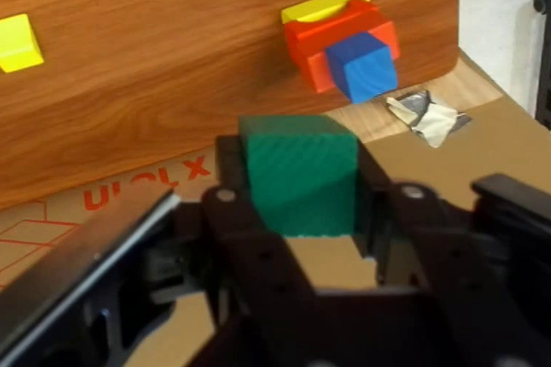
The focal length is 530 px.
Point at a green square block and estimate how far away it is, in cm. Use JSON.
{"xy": [300, 178], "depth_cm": 15.5}
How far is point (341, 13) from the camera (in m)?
0.391
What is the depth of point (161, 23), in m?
0.416
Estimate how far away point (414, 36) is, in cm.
46.6
